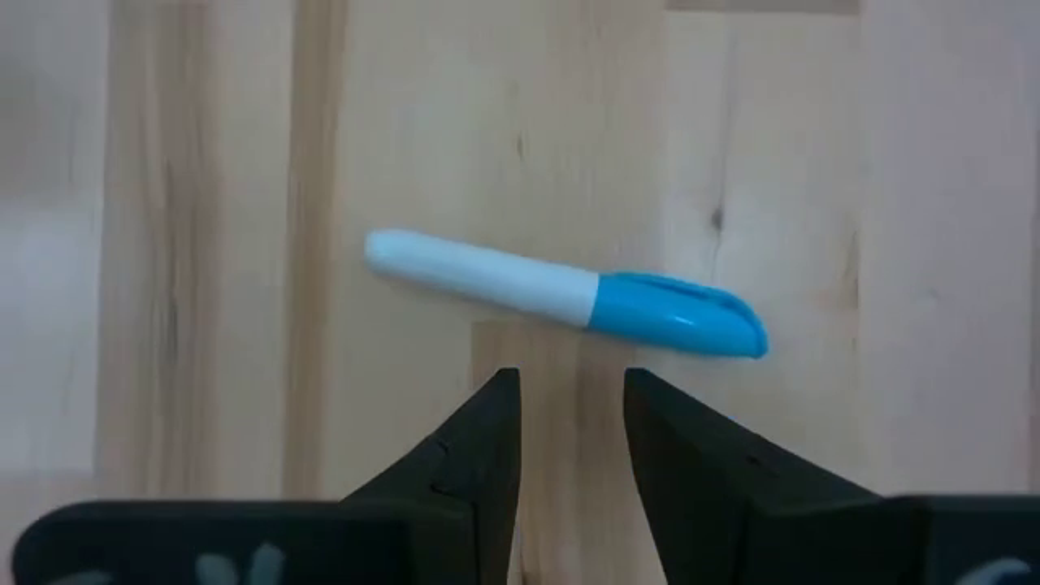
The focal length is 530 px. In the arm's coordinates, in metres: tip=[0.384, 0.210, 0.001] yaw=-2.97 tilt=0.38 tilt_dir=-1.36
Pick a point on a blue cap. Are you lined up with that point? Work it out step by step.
Blue cap: at (676, 316)
Where the gripper would land: (569, 378)
Gap right in the image ≈ 0.022 m
Gap up in the image ≈ 0.014 m
Image right, in the arm's axes = (cos(yaw), sin(yaw)) = (cos(-2.97), sin(-2.97)) = (-0.985, -0.171)
Image up, in the arm's axes = (-sin(yaw), cos(yaw)) = (0.171, -0.985)
Move = gap right × image right + gap up × image up = 0.022 × (-0.985, -0.171) + 0.014 × (0.171, -0.985) = (-0.019, -0.018) m
Target = tip + move = (0.384, 0.210) + (-0.019, -0.018) = (0.365, 0.192) m
Distance to move = √((-0.019)² + (-0.018)²) = 0.026 m
Lined up (within 0.02 m)? 0.026 ≥ 0.02, so no
